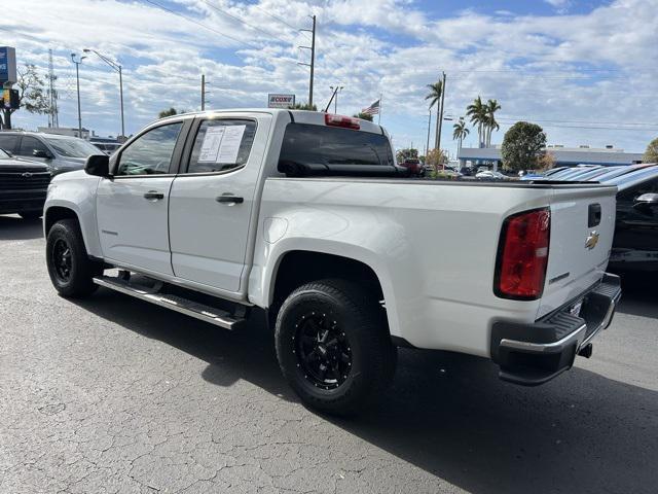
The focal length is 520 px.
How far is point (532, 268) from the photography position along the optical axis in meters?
2.48

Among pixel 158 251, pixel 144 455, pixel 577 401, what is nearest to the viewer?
pixel 144 455

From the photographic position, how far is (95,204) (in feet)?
16.4

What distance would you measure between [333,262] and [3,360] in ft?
8.93

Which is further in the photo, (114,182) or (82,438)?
(114,182)

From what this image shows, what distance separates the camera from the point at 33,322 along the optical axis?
190 inches

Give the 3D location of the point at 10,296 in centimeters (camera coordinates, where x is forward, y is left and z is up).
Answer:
(564, 348, -54)

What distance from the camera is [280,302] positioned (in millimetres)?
3746

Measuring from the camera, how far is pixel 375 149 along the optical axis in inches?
183

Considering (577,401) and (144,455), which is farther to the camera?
(577,401)

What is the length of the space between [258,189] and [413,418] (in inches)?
72.0

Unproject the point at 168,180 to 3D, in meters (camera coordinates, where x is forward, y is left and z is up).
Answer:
(4.23, 1.32, 0.54)

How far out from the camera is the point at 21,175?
10.4 m

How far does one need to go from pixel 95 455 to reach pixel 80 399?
0.72 metres

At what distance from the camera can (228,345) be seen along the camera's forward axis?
4539 millimetres

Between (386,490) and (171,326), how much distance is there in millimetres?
2976

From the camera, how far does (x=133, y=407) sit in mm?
3359

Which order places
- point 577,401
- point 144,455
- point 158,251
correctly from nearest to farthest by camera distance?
point 144,455
point 577,401
point 158,251

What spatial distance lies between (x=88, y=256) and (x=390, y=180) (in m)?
3.65

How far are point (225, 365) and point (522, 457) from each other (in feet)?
7.36

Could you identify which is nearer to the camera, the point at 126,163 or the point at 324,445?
the point at 324,445

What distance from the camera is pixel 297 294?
10.7ft

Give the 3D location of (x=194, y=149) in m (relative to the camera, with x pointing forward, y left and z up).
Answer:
(4.16, 1.08, 0.78)
